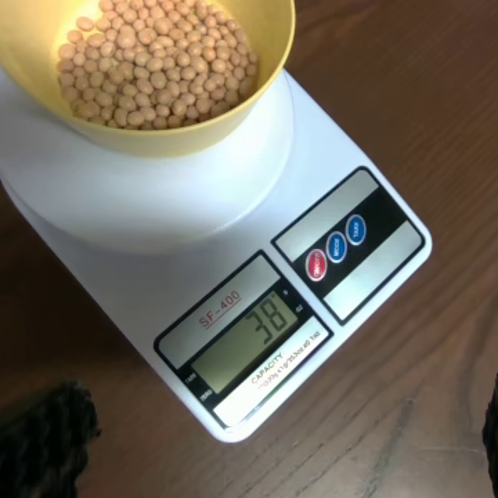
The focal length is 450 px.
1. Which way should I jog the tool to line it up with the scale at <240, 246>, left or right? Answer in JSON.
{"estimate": "left"}
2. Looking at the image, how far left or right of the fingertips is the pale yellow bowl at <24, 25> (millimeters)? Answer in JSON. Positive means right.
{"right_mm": -110}
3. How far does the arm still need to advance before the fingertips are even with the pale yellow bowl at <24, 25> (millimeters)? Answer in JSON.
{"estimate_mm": 132}
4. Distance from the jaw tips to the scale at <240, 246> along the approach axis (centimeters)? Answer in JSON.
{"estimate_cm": 12.5}
